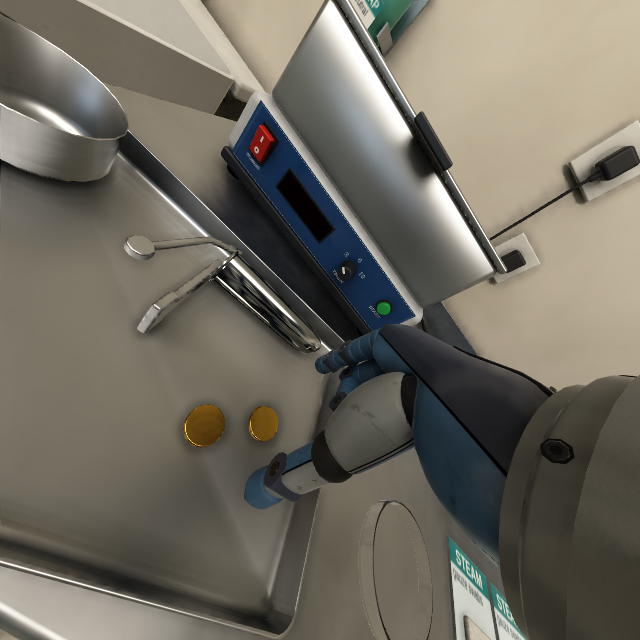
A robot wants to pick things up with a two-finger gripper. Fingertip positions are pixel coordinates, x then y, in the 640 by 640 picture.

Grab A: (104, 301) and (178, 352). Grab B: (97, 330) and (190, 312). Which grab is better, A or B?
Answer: A

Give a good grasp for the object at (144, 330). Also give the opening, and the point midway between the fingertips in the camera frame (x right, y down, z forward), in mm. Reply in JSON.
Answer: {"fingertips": [[113, 343], [182, 306]], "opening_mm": 44, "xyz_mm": [-101, 2, 140]}

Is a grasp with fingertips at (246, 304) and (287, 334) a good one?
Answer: No

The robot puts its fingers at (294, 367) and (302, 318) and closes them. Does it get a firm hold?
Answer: No

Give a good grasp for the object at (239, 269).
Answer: [[215, 312], [224, 252]]

